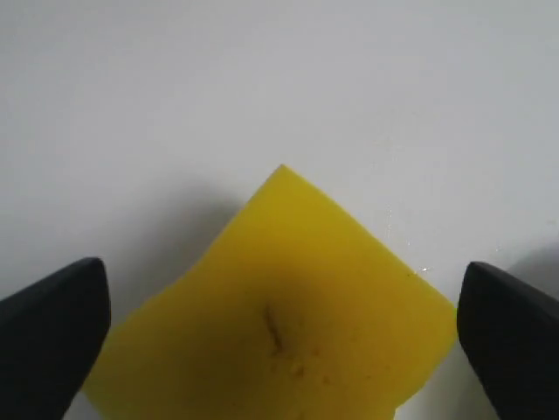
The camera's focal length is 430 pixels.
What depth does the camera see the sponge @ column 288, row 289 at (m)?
0.163 m
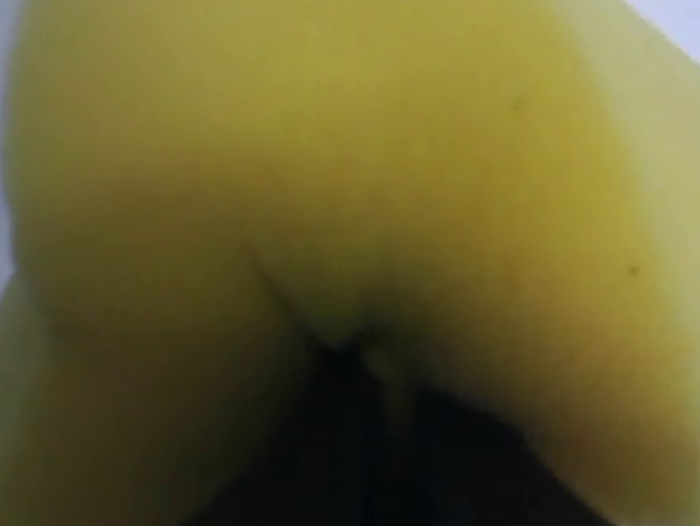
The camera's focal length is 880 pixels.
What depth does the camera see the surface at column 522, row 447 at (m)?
0.091 m
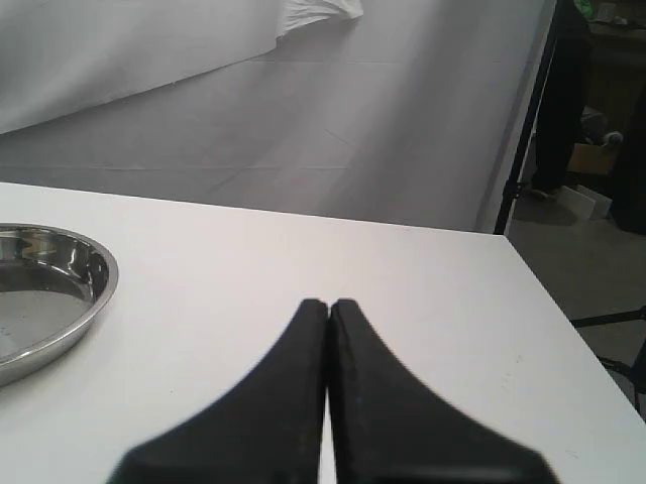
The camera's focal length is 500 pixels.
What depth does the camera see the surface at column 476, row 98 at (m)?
1.099 m
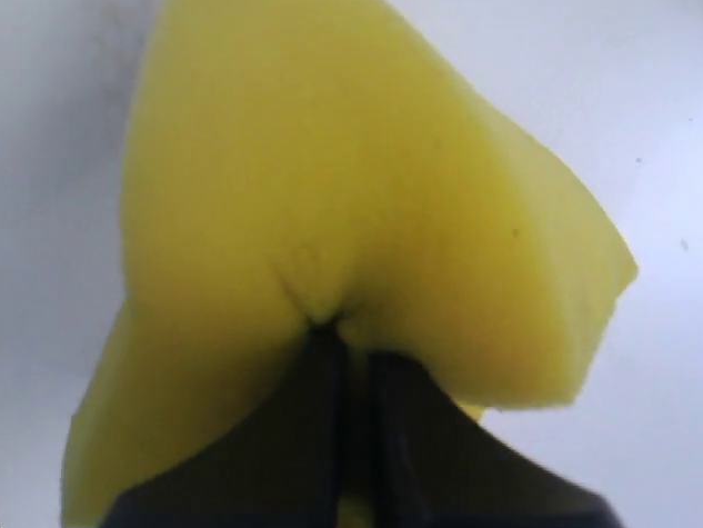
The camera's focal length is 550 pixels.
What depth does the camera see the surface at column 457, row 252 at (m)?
0.120 m
